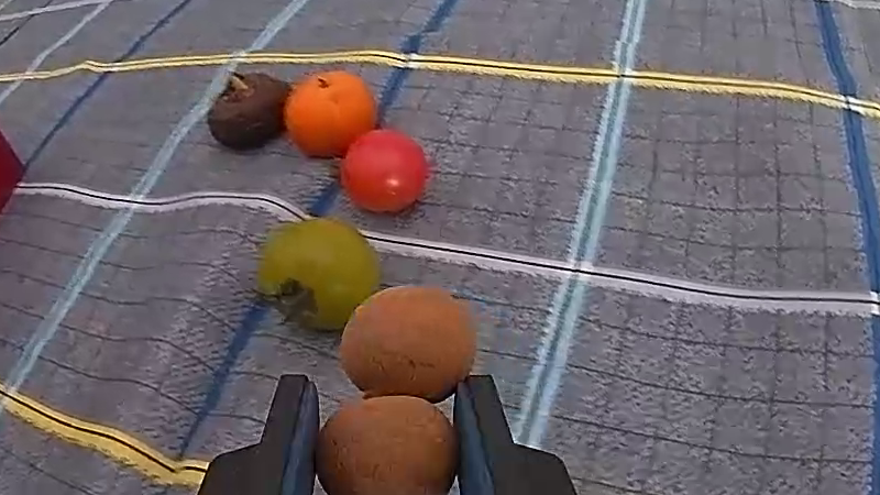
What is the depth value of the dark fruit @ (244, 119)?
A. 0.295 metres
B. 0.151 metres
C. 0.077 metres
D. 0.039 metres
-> A.
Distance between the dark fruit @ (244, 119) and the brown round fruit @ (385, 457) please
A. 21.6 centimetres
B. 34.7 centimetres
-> A.
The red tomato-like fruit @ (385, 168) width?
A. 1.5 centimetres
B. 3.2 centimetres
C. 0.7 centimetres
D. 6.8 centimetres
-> B.
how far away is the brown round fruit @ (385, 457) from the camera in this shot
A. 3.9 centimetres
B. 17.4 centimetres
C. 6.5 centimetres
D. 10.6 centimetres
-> D.
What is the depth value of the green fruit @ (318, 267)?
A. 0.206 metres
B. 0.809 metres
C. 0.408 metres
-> A.
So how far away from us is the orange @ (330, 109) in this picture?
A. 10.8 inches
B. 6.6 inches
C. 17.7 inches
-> A.
